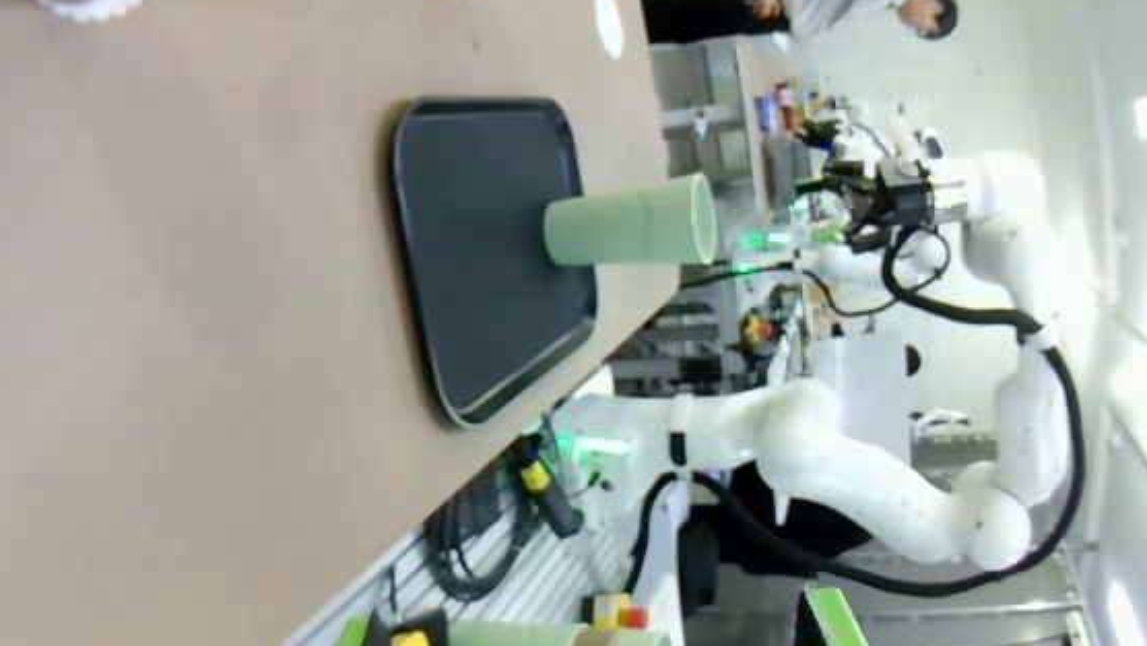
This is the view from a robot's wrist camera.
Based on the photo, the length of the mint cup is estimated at 7 inches.
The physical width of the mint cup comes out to 3 inches.
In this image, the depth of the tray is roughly 25 inches.
